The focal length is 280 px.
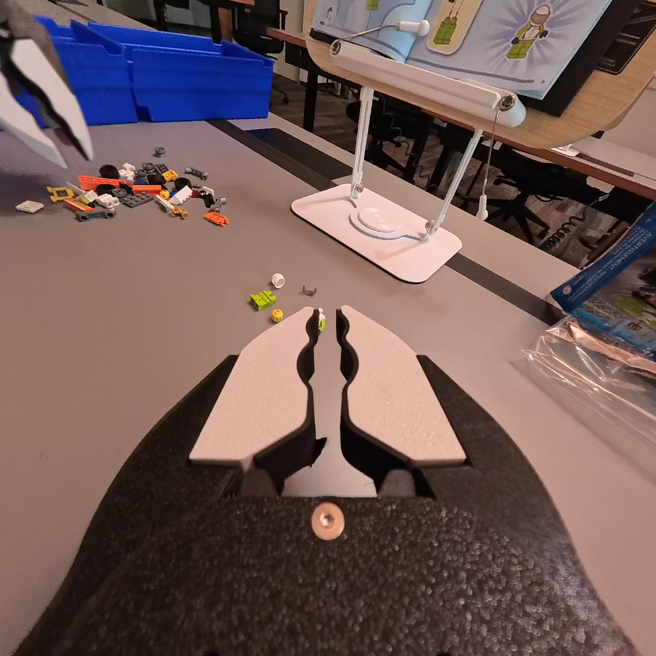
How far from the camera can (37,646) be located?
40 millimetres

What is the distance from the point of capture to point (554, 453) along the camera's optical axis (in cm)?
21.9

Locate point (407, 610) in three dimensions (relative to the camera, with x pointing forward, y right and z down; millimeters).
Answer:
(40, 12, 41)

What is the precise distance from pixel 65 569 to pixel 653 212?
0.516m

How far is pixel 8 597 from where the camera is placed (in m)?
0.126

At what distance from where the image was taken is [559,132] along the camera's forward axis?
23.0cm

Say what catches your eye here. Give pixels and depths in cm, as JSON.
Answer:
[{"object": "white book stand", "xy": [390, 234], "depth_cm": 38.5}, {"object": "instruction booklet", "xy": [479, 35], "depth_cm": 23.8}]

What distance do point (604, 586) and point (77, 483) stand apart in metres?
0.319

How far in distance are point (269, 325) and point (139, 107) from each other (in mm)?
550

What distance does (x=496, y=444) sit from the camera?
0.219 ft

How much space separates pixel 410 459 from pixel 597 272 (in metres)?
0.377

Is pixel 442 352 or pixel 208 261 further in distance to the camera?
pixel 208 261

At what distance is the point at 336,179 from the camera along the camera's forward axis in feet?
1.630

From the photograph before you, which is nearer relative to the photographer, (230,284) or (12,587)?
(12,587)

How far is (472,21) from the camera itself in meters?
0.238

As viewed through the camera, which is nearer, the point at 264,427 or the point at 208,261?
the point at 264,427

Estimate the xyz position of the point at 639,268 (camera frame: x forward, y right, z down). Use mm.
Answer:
(273, 309, -59)

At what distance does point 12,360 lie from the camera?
0.640 feet
